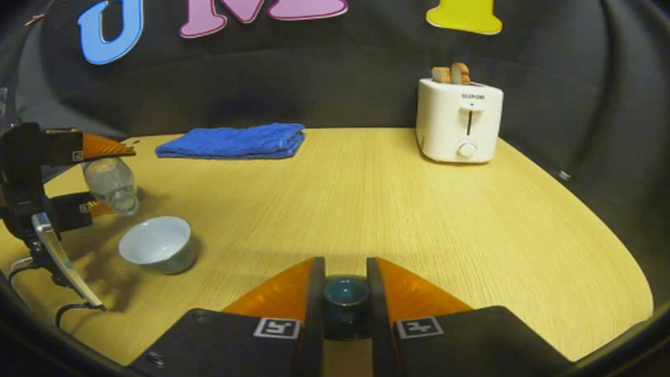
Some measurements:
Q1. What is the depth value of the surface at 169,247?
A1. 22.5 centimetres

Q2. If I drew a straight line from the small teal teacup lid near 346,292 to the surface at 171,206, how long would it be?
A2. 33.9 centimetres

Q3. Give me the range from the camera to the white toaster near 459,119.
A3. 36.9 centimetres

